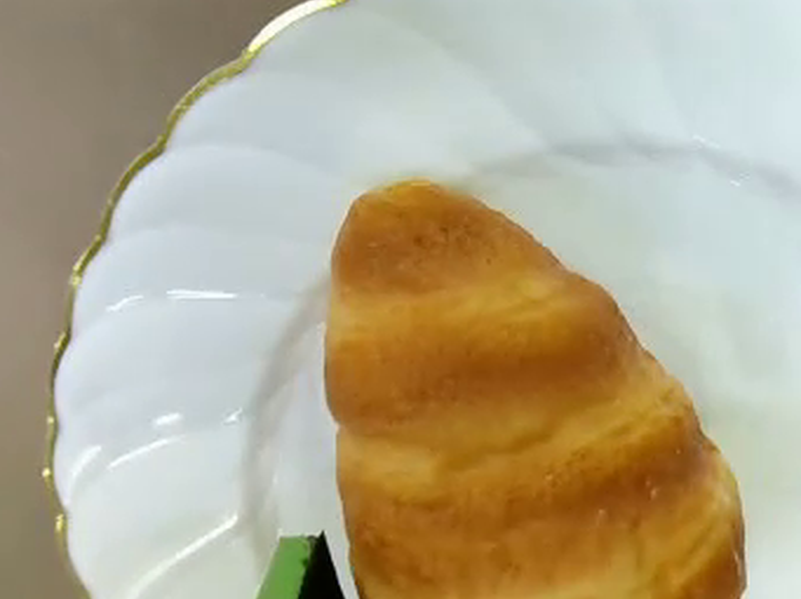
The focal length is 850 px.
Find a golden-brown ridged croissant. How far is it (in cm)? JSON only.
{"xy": [539, 494], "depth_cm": 12.4}
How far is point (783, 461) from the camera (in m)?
0.167
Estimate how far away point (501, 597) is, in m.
0.123
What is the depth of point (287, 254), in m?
0.144
